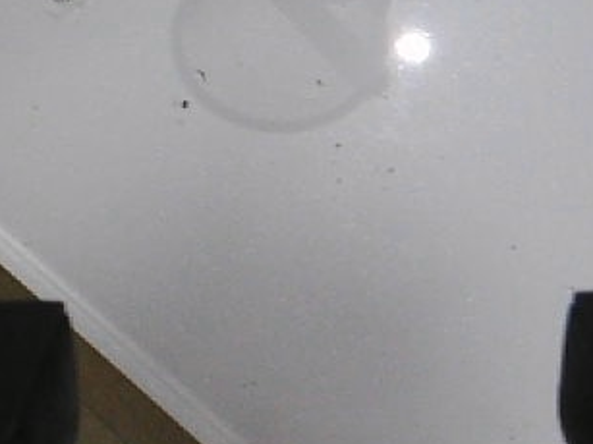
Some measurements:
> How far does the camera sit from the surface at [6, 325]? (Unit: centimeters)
10.0 centimetres.
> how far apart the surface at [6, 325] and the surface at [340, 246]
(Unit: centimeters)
27.6 centimetres.
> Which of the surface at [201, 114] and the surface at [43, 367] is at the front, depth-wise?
The surface at [43, 367].
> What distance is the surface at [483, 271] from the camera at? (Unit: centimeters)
37.1 centimetres.
